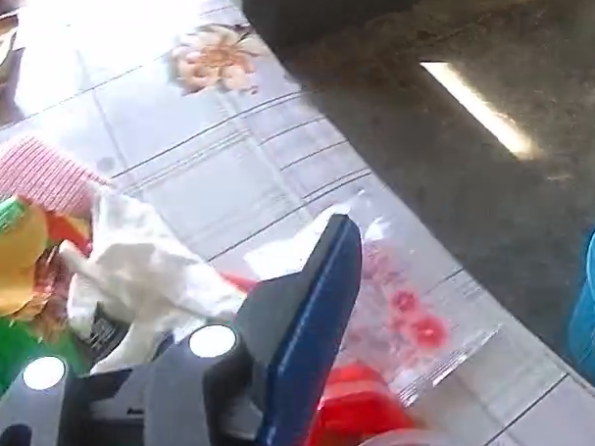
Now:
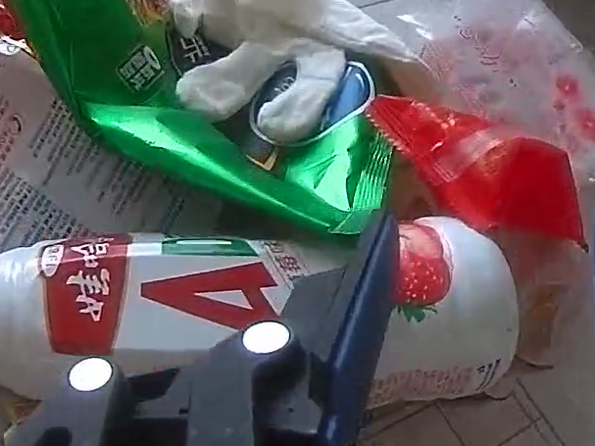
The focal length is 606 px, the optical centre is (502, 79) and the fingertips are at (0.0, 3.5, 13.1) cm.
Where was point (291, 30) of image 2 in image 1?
[166, 304]
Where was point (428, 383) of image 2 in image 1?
out of view
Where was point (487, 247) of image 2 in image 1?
out of view
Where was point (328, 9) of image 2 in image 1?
[188, 282]
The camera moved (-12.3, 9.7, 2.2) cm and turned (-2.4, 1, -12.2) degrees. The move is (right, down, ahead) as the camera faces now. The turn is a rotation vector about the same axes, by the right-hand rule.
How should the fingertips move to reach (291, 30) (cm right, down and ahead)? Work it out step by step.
Match in image 1: (166, 304)
Lens distortion: too large to triangulate
Estimated depth ≈ 27.2 cm
Right of the camera ≈ -9.9 cm
Down from the camera ≈ -2.3 cm
From the fingertips = (right, down, depth) − fingertips = (-9.9, -2.3, 27.2) − (0.0, 3.5, 13.1) = (-9.9, -5.8, 14.1) cm
Between the fingers? no
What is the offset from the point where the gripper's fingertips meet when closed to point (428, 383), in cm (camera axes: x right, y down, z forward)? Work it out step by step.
Match in image 1: out of view, so can't triangulate
Estimated depth ≈ 17.1 cm
Right of the camera ≈ -2.3 cm
Down from the camera ≈ 9.5 cm
From the fingertips = (right, down, depth) − fingertips = (-2.3, 9.5, 17.1) − (0.0, 3.5, 13.1) = (-2.3, 6.0, 4.0) cm
Between the fingers? no
